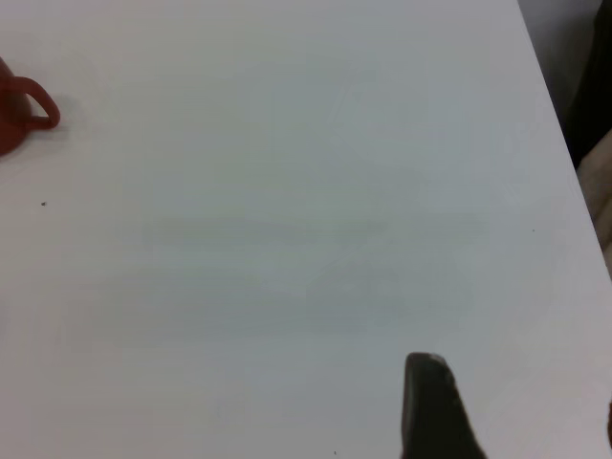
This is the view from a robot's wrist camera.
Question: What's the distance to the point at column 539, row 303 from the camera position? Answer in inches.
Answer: That's 18.2 in.

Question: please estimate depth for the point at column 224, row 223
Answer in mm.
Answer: The depth is 506 mm.

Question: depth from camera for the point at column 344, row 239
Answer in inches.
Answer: Estimated at 19.5 in.

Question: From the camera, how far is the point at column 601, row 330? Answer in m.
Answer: Roughly 0.450 m from the viewpoint.

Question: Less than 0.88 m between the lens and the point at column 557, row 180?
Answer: Yes

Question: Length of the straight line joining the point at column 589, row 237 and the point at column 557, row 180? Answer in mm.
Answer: They're about 60 mm apart.

